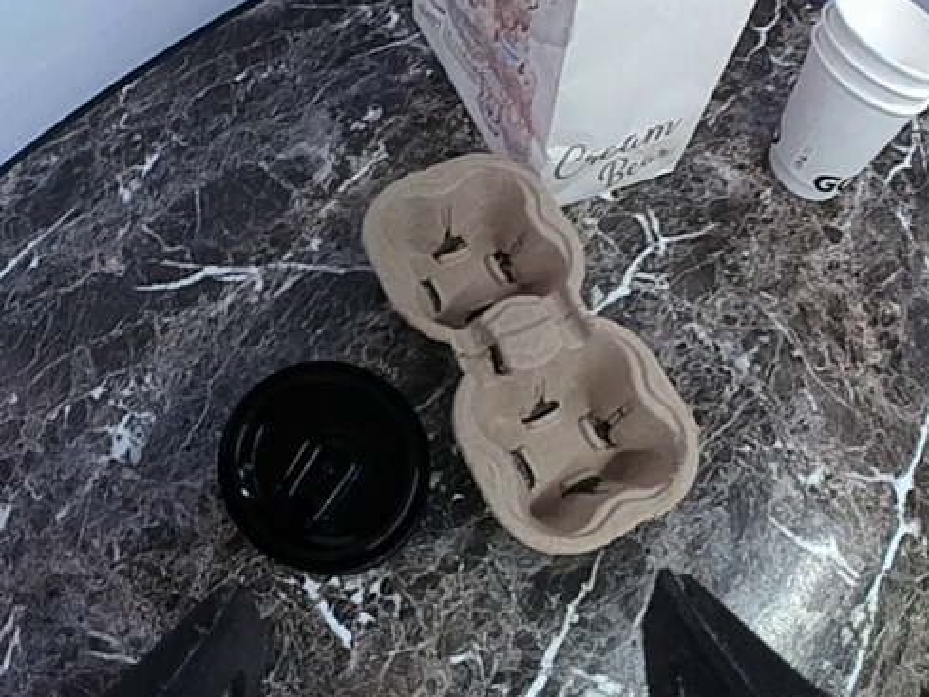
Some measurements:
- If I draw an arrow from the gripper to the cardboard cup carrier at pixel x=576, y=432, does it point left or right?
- Right
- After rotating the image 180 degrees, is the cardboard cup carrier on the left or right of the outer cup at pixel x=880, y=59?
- Right
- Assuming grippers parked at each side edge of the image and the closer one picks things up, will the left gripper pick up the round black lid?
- Yes
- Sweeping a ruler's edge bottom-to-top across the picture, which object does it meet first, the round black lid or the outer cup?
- The round black lid
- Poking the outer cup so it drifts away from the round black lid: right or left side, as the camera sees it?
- Left
